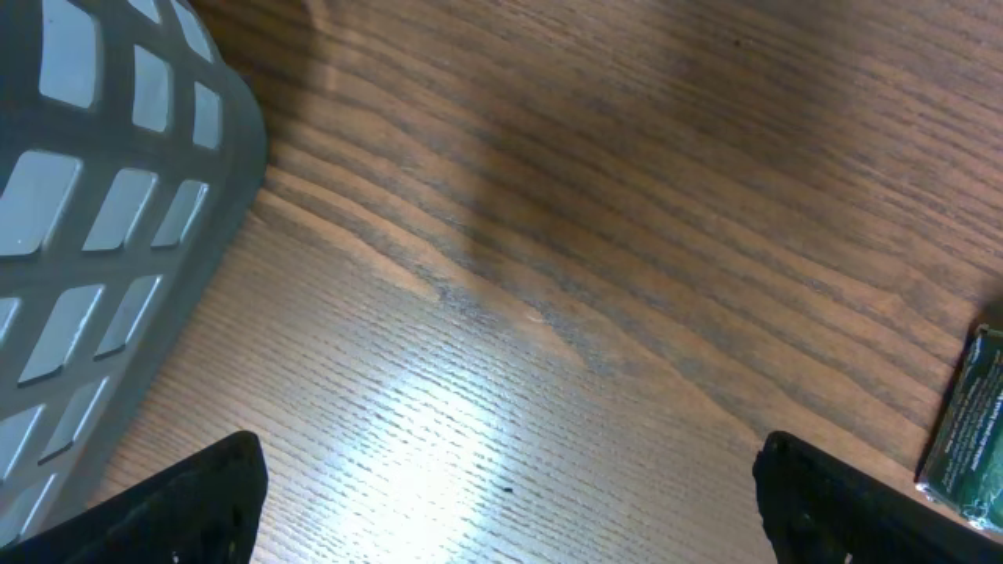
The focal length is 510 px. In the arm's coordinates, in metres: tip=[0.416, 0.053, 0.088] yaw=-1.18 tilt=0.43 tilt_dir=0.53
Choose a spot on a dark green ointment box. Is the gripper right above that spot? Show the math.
Dark green ointment box: pixel (959, 483)
Going straight down, the gripper lands at: (520, 364)
Error right in the picture ≈ 0.150 m
Error up in the picture ≈ -0.034 m
Picture right, in the arm's axes = (cos(yaw), sin(yaw)) = (cos(-1.18), sin(-1.18)) = (0.381, -0.925)
Picture up, in the arm's axes = (-sin(yaw), cos(yaw)) = (0.925, 0.381)
Move = error right × picture right + error up × picture up = 0.150 × (0.381, -0.925) + (-0.034) × (0.925, 0.381) = (0.026, -0.152) m
New position = tip + move = (0.416, 0.053) + (0.026, -0.152) = (0.442, -0.099) m
Length of the move = √(0.026² + (-0.152)²) = 0.154 m
Lined up (within 0.02 m)? 0.154 ≥ 0.02, so no
